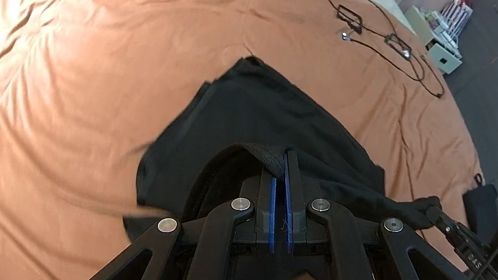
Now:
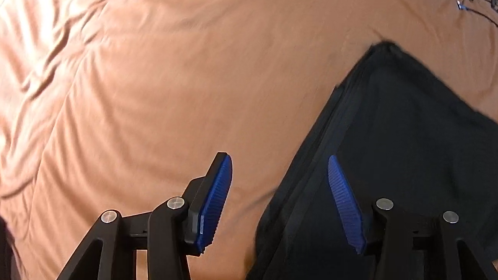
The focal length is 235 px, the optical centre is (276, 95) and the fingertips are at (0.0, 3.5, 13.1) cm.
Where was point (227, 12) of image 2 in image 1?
[147, 21]
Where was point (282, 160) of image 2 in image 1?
[163, 123]
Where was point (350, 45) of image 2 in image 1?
[226, 56]
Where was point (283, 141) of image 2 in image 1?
[165, 112]
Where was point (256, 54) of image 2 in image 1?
[159, 53]
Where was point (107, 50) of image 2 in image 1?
[58, 34]
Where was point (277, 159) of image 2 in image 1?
[159, 123]
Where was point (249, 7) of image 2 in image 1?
[162, 19]
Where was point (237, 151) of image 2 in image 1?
[134, 115]
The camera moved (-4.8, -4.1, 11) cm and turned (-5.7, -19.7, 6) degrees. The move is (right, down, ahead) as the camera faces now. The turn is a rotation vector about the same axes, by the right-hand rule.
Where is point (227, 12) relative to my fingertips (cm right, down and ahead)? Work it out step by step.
Same point in image 1: (147, 21)
Lens distortion: too large to triangulate
Estimated depth ≈ 28.1 cm
Right of the camera ≈ -6.2 cm
Down from the camera ≈ -10.6 cm
Offset = (right, down, depth) - fingertips = (-6.2, -10.6, 28.1) - (0.0, 3.5, 13.1) = (-6.2, -14.1, 15.0) cm
Between the fingers? no
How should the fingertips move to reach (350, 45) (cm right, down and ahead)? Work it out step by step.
Same point in image 1: (226, 56)
Lens distortion: too large to triangulate
Estimated depth ≈ 26.9 cm
Right of the camera ≈ 8.9 cm
Down from the camera ≈ -6.1 cm
Offset = (right, down, depth) - fingertips = (8.9, -6.1, 26.9) - (0.0, 3.5, 13.1) = (8.9, -9.6, 13.8) cm
Between the fingers? no
